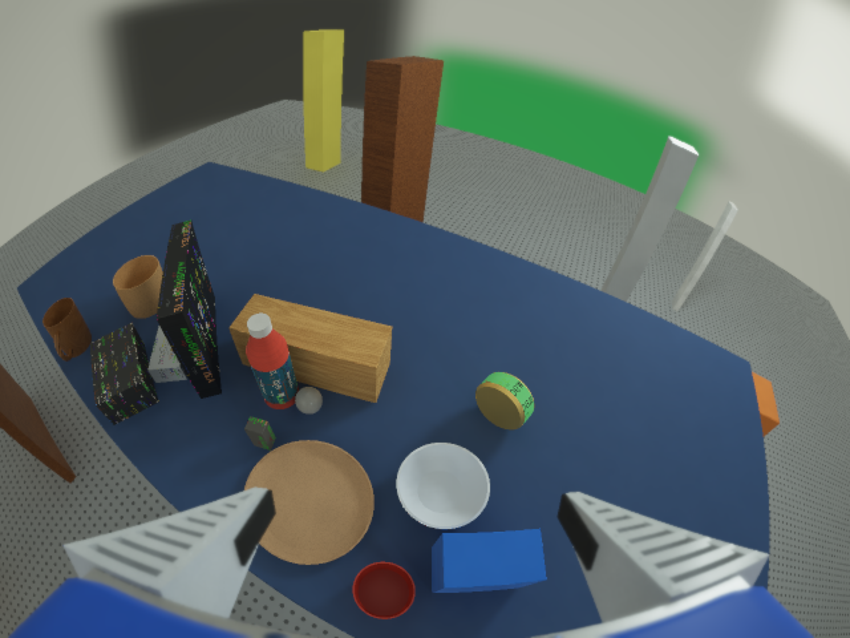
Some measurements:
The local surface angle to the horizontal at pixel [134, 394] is 89 degrees.
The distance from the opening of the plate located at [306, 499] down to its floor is 1.1 centimeters.
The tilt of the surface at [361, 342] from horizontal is 0 degrees.
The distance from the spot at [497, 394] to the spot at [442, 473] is 13.1 centimeters.
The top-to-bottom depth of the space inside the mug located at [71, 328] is 8.3 centimeters.
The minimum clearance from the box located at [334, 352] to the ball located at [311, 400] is 1.7 centimeters.
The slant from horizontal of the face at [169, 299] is 0 degrees.
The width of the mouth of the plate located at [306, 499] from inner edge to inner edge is 16.6 centimeters.
